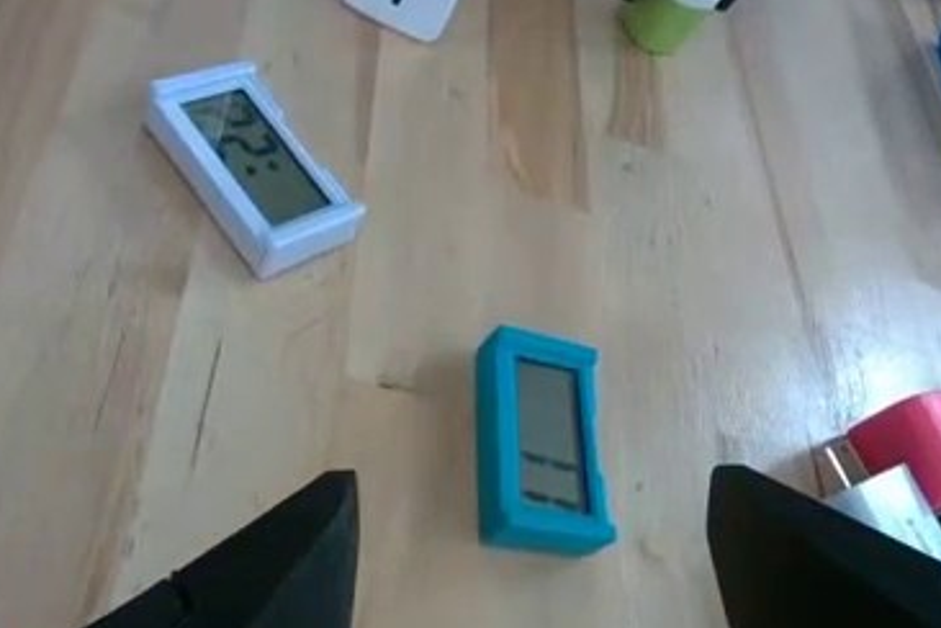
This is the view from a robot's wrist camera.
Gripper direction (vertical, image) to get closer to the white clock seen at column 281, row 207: up.
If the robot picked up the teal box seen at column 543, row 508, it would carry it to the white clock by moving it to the left in the frame.
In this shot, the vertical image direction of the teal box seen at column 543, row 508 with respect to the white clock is down.
